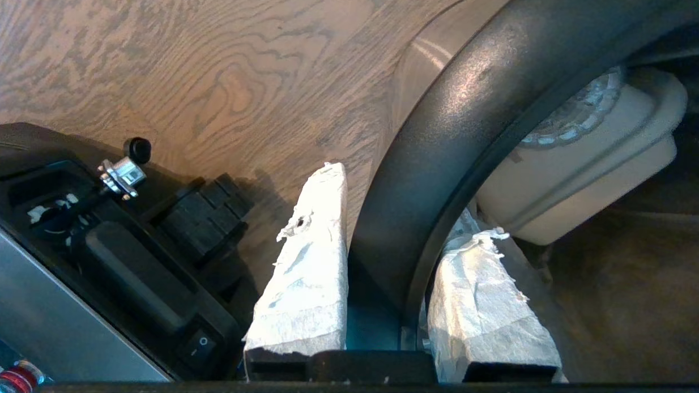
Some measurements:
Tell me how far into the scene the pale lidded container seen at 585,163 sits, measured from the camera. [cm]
Looks like 22.2 centimeters.
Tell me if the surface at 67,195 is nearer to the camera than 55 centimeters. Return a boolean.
true
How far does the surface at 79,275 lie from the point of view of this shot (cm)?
It's 23.9 centimeters away.
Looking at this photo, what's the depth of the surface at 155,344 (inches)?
9.9 inches from the camera.
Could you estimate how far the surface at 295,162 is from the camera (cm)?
Approximately 43.6 centimeters.
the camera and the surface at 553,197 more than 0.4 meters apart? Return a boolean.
false
